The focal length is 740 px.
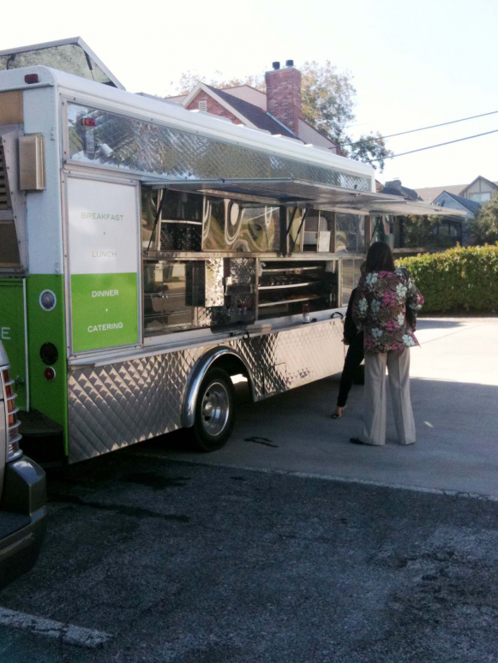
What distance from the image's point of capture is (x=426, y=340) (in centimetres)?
1483

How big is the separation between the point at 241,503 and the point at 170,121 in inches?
117

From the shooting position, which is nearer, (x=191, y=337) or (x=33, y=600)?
(x=33, y=600)

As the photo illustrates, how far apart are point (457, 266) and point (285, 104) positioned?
12.0m

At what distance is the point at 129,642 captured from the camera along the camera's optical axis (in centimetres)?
337

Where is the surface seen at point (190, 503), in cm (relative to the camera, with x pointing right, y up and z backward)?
(-41, -122, -527)

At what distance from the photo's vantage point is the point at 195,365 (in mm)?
6135

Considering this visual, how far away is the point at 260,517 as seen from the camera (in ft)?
16.3

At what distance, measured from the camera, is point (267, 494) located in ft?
17.9

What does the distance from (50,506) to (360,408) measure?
4415mm

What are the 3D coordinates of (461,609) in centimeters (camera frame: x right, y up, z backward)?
(104, -137, -365)

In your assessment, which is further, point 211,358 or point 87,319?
point 211,358

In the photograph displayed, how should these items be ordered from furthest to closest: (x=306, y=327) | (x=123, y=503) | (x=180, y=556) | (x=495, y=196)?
(x=495, y=196) → (x=306, y=327) → (x=123, y=503) → (x=180, y=556)

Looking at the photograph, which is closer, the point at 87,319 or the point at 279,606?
the point at 279,606

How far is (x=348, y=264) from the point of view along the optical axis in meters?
9.44

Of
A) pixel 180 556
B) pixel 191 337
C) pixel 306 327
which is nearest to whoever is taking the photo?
pixel 180 556

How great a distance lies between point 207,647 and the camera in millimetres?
3323

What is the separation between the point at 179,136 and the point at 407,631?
4097 millimetres

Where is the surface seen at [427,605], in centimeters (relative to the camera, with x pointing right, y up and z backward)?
(89, -136, -370)

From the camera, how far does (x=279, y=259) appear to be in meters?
7.72

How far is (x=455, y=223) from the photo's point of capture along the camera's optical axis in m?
51.8

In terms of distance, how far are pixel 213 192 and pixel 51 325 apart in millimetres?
2018

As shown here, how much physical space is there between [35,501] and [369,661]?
159cm
